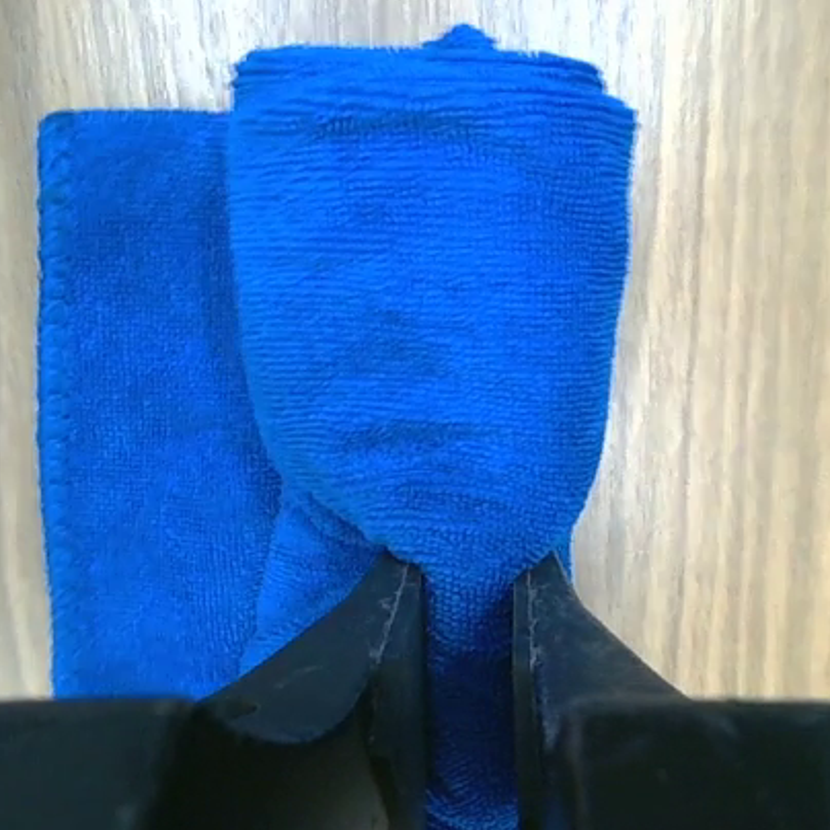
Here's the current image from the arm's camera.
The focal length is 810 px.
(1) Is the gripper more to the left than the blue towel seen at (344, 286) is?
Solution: no
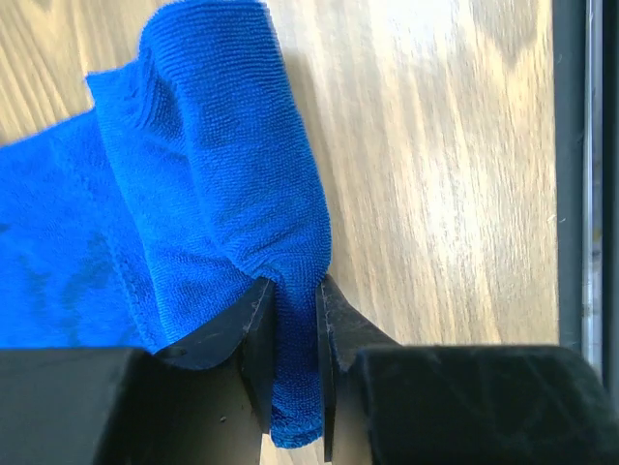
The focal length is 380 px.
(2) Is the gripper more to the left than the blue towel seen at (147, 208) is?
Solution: no
